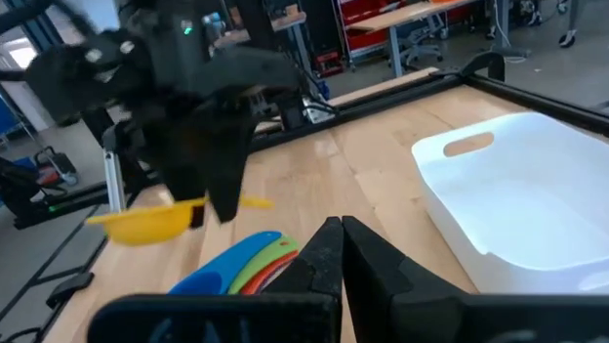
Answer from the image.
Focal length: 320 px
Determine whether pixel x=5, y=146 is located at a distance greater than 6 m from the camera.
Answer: no
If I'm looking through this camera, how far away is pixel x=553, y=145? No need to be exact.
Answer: 0.31 m
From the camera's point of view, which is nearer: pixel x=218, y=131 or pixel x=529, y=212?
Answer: pixel x=218, y=131
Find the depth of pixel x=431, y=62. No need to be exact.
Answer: 3.30 m
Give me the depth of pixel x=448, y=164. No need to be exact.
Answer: 0.35 m
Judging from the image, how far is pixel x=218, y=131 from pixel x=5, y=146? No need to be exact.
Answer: 4.54 m
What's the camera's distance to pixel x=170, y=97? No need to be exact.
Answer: 0.20 m
